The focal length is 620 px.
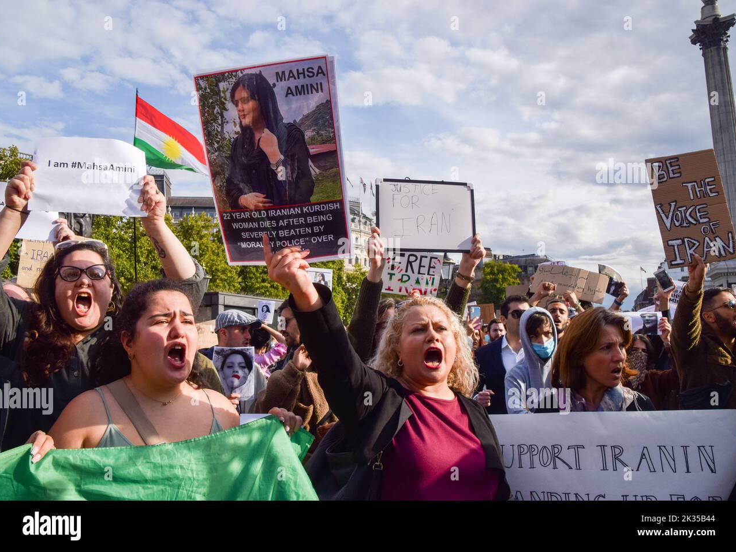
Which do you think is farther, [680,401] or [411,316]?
[680,401]

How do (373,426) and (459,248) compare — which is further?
(459,248)

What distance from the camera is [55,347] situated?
2.90m

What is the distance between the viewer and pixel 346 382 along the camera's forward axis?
2592 millimetres

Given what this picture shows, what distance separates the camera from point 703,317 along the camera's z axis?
15.1 feet

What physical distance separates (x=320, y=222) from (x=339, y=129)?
0.53 metres

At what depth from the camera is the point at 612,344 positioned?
3.69 metres

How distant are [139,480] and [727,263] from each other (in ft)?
115

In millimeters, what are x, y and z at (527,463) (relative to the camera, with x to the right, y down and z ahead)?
(872, 1025, 3417)

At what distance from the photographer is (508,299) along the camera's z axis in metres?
6.47

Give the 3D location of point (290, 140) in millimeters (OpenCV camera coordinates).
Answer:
(-421, -731, 3372)

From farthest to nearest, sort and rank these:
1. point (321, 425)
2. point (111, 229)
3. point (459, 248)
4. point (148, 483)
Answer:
point (111, 229), point (459, 248), point (321, 425), point (148, 483)

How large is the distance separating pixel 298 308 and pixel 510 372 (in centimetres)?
224

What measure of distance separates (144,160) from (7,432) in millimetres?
2061

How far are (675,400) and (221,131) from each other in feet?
12.4

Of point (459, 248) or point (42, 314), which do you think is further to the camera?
point (459, 248)

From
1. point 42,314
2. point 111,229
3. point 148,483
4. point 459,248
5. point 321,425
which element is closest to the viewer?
point 148,483

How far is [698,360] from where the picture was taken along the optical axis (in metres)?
4.20

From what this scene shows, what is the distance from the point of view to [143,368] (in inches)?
98.8

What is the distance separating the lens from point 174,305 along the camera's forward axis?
263cm

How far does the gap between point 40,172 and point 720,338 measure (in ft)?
15.5

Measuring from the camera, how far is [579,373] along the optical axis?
3.73 meters

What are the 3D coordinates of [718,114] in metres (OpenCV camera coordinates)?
(19.76, -9.09, 35.13)
